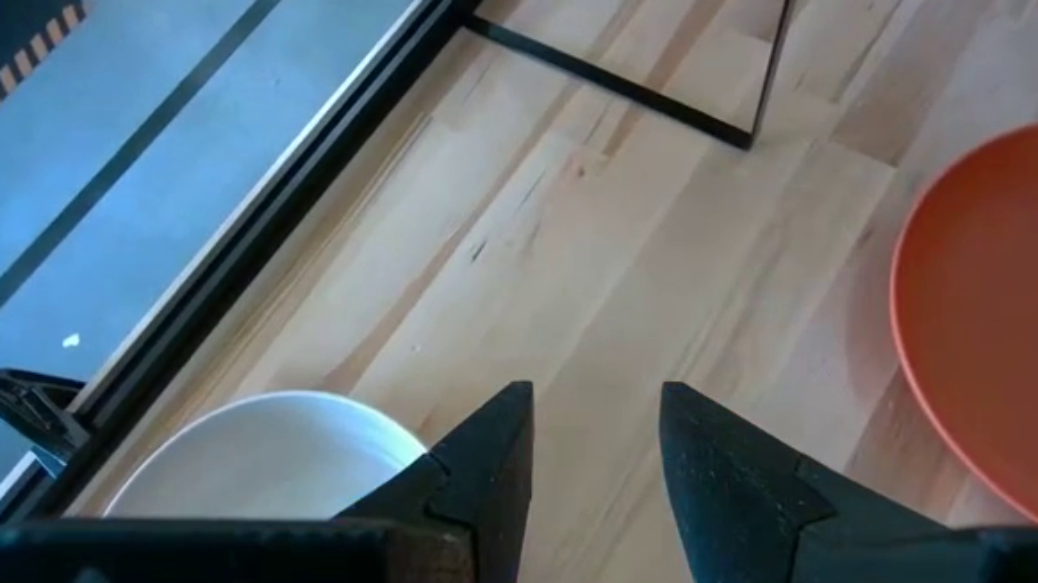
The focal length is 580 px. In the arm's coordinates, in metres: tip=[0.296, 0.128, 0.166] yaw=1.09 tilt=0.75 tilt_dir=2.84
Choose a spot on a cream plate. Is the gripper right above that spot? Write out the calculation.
Cream plate: pixel (263, 455)
Where the gripper would land: (635, 488)
Error right in the picture ≈ -0.194 m
Error up in the picture ≈ 0.018 m
Picture right, in the arm's axes = (cos(yaw), sin(yaw)) = (cos(1.09), sin(1.09)) = (0.462, 0.887)
Picture up, in the arm's axes = (-sin(yaw), cos(yaw)) = (-0.887, 0.462)
Move = error right × picture right + error up × picture up = -0.194 × (0.462, 0.887) + 0.018 × (-0.887, 0.462) = (-0.106, -0.164) m
New position = tip + move = (0.296, 0.128) + (-0.106, -0.164) = (0.190, -0.036) m
Distance to move = √((-0.106)² + (-0.164)²) = 0.195 m
Lined up (within 0.02 m)? 0.195 ≥ 0.02, so no
